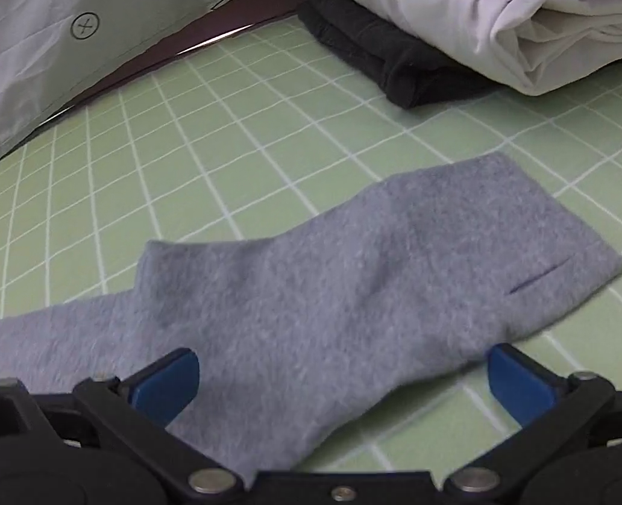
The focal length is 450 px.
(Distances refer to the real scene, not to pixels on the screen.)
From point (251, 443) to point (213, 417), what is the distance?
0.057ft

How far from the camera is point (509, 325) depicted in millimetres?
151

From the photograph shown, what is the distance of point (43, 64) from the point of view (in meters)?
0.343

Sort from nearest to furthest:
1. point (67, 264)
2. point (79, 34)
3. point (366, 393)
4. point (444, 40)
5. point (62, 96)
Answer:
point (366, 393)
point (444, 40)
point (67, 264)
point (79, 34)
point (62, 96)

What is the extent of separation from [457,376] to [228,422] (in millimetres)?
82

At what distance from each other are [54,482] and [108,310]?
0.160 meters

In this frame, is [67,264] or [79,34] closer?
[67,264]

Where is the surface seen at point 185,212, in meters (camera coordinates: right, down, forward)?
(-0.070, -0.022, 0.243)

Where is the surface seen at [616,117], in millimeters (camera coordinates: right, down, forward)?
(192, -86, 227)

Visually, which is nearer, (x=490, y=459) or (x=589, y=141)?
(x=490, y=459)

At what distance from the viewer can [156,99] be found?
14.44 inches

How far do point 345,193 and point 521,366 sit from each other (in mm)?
141

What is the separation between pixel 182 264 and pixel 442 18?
176 mm

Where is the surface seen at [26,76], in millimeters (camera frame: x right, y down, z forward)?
(-276, -164, 345)

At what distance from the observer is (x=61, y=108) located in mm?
406

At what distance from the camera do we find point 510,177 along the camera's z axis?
20.1cm

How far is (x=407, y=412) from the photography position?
143 mm

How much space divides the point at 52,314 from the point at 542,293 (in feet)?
0.751

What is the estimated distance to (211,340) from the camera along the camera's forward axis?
17.2 centimetres

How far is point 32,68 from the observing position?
1.124 feet

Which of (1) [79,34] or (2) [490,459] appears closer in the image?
(2) [490,459]

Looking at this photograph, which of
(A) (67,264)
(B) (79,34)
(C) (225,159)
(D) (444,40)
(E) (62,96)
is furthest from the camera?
(E) (62,96)

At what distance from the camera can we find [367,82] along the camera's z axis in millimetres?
304
